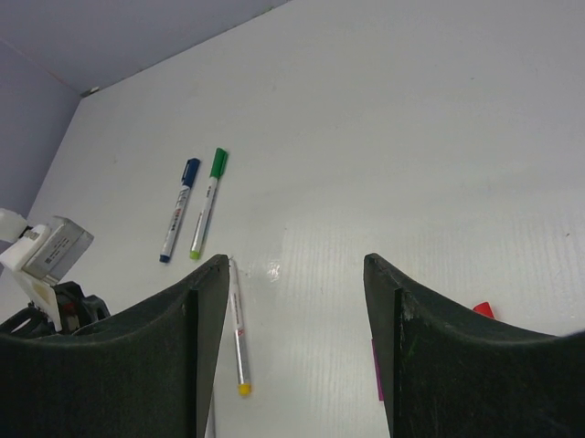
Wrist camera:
* **end effector approach distance the pen at (187, 178):** 24.8 cm
* **gripper tip distance to the yellow cap at (244, 388):** 19.5 cm
* **sideways offset of the pen at (187, 178) from fingertips:** 13.9 cm left
